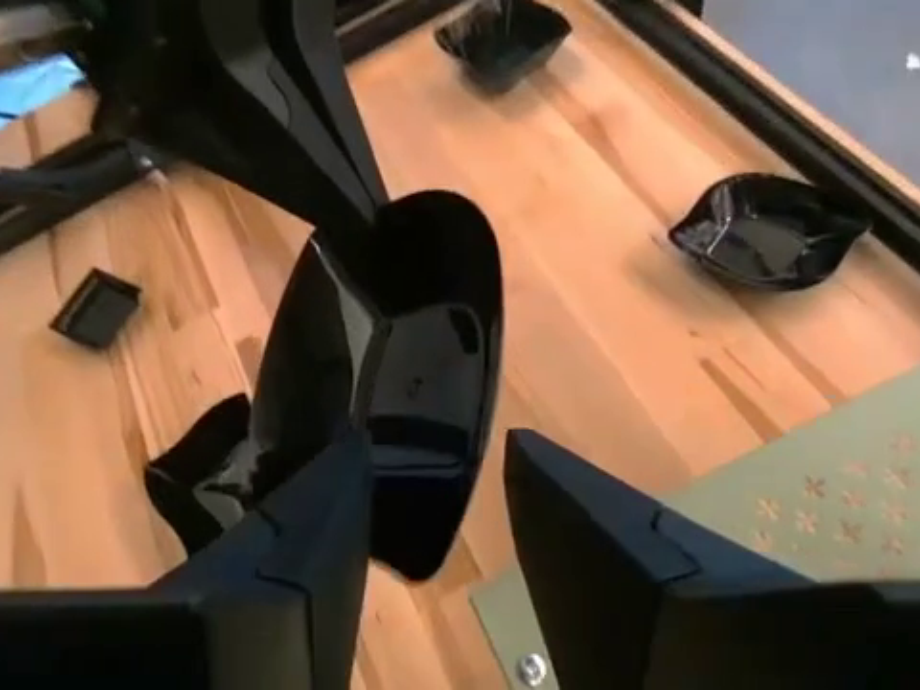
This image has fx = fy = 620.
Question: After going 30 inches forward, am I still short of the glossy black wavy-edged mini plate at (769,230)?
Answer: no

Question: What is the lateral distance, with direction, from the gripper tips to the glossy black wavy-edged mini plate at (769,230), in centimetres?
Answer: right by 22.9 centimetres

